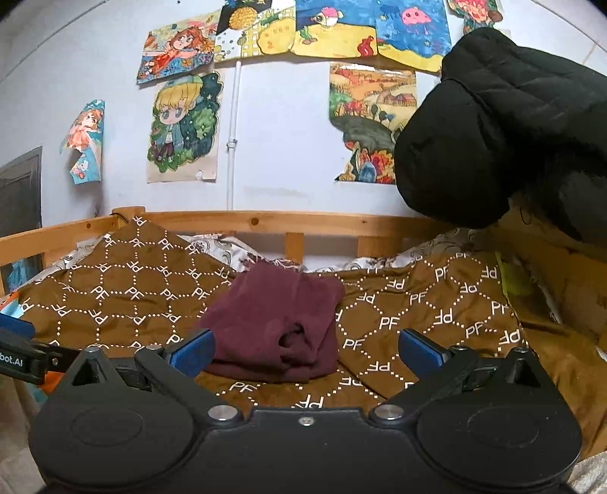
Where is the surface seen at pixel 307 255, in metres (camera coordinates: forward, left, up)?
(0.772, 0.001, 0.018)

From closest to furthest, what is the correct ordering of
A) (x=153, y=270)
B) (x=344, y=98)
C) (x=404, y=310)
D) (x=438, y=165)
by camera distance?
(x=438, y=165) → (x=404, y=310) → (x=153, y=270) → (x=344, y=98)

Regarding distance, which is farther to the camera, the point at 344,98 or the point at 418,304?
the point at 344,98

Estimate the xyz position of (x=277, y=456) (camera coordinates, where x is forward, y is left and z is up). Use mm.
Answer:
(43, 5, -36)

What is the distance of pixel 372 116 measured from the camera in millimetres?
713

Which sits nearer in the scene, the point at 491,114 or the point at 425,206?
the point at 491,114

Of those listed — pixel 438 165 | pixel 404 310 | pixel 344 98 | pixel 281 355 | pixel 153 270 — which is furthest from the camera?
pixel 344 98

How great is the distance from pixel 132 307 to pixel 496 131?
0.723 meters

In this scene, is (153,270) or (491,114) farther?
(153,270)

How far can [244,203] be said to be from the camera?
2.629 feet

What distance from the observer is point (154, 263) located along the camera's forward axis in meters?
0.566

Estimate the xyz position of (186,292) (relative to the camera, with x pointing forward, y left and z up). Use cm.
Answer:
(56.7, 25.8, -6.4)

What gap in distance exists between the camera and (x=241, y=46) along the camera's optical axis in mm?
672

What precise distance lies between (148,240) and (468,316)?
26.47 inches

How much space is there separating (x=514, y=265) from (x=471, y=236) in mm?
133

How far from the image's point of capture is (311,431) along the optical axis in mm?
51

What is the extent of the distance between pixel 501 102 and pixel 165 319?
0.717 meters

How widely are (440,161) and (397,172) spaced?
11.6cm

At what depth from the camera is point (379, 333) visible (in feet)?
1.515

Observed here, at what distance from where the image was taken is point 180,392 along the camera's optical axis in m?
0.062

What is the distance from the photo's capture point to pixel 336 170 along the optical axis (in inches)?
30.02

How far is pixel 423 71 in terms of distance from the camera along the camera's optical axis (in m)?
0.666

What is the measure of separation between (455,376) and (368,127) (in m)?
0.784
